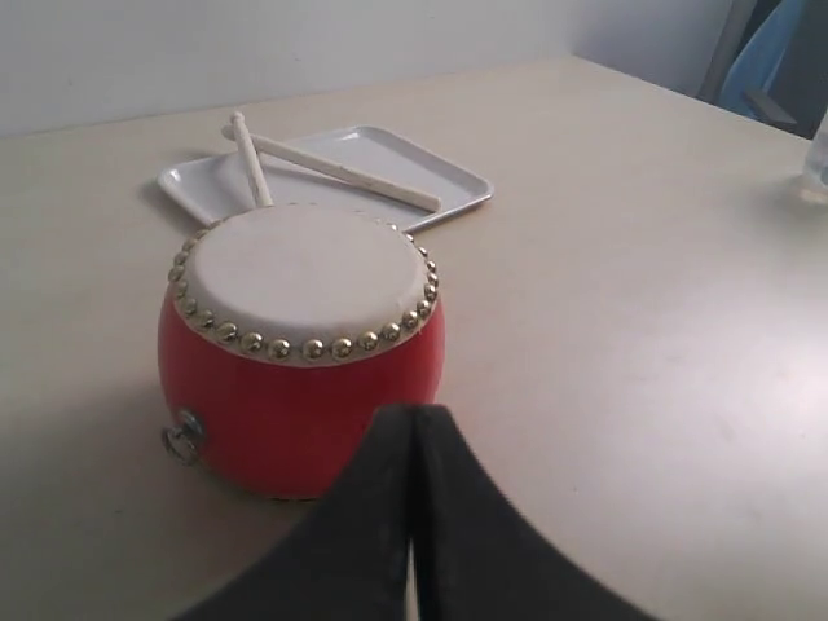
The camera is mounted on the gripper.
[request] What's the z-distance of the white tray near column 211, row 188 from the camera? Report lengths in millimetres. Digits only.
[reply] 555
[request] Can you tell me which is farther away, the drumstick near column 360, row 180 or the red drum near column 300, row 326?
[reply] drumstick
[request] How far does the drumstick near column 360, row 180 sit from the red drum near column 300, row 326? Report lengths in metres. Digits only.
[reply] 0.34
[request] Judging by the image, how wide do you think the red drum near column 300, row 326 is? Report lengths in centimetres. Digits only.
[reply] 13
